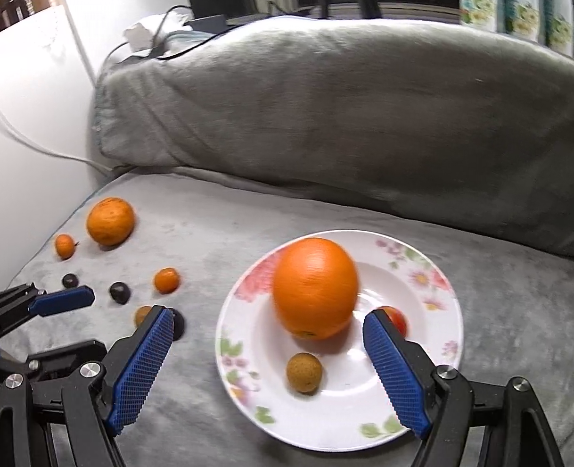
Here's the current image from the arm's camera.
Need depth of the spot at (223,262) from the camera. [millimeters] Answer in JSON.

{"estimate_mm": 295}

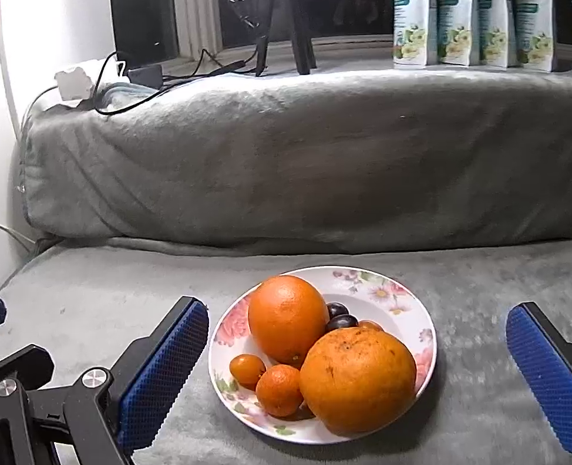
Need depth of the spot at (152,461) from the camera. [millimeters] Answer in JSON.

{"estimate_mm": 222}

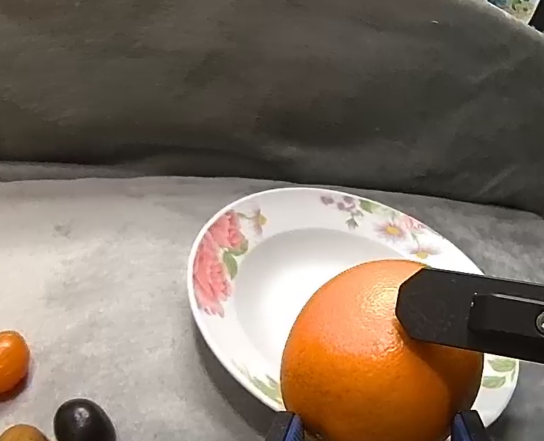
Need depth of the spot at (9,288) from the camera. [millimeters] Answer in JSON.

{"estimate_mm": 202}

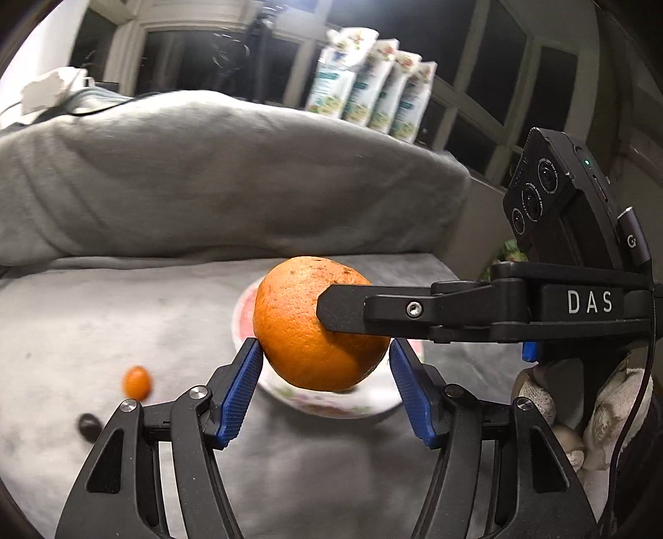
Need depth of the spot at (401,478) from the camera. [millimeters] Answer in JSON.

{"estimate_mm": 146}

